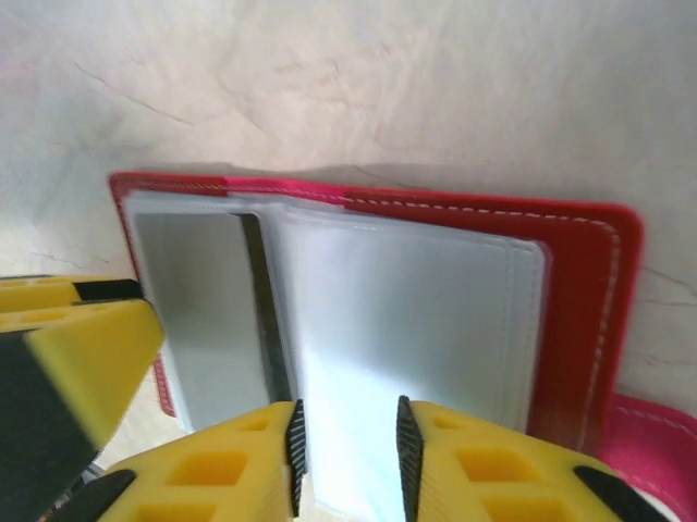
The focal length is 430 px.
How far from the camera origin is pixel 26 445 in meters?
0.100

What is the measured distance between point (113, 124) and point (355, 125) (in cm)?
9.7

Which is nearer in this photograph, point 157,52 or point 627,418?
point 627,418

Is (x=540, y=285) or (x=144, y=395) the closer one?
(x=540, y=285)

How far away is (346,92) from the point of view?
99 millimetres

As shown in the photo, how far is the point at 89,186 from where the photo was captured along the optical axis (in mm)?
170

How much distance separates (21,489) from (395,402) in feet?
0.301

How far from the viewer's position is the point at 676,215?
7.4cm

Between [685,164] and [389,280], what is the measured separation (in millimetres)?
59

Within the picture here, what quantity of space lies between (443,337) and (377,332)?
17 mm

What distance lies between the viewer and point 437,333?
9.9cm

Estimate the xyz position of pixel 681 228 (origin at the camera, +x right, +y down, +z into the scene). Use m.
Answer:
(0.059, -0.006, 0.074)

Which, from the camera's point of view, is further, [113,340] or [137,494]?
[113,340]

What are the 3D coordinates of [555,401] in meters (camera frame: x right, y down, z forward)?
(0.047, 0.031, 0.093)

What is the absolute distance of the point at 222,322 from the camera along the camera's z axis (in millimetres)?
134

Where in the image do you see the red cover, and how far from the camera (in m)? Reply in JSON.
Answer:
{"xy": [577, 305], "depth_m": 0.085}

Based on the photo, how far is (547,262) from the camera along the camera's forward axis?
0.084 metres

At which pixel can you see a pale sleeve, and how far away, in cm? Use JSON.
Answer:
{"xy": [403, 315], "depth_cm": 10.2}

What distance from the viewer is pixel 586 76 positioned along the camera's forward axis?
7.4 cm
